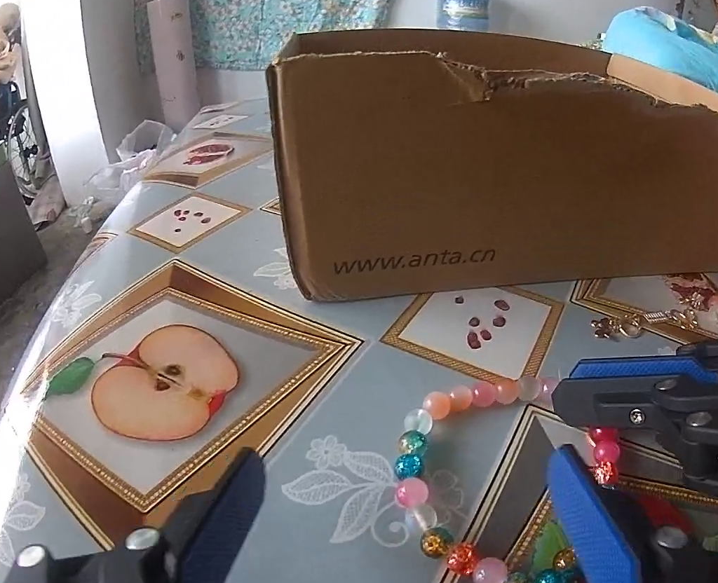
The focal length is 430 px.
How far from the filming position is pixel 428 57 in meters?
0.141

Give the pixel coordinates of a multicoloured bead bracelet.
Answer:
(416, 467)

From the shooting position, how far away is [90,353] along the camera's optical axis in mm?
190

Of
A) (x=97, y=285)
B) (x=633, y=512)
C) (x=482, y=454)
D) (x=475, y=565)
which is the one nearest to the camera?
(x=633, y=512)

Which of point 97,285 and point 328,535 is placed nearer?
point 328,535

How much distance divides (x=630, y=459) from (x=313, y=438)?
12.4 cm

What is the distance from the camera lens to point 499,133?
0.533ft

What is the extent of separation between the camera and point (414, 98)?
5.97 inches

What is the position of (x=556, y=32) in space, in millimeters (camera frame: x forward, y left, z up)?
(1827, -990, 1431)

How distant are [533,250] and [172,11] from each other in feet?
6.697

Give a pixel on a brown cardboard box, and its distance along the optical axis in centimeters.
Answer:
[511,190], 18.1 centimeters

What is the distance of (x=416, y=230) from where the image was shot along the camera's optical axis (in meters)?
0.191

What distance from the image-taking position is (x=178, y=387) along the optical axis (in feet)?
0.566

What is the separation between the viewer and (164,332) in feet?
0.658

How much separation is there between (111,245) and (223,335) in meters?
0.146

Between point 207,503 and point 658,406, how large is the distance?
4.80 inches

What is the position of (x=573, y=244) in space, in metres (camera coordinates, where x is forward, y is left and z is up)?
(0.204, -0.111, 0.027)

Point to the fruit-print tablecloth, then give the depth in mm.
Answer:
(139,492), 132 mm

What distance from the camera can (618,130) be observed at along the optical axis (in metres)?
0.161

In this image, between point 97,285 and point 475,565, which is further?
point 97,285
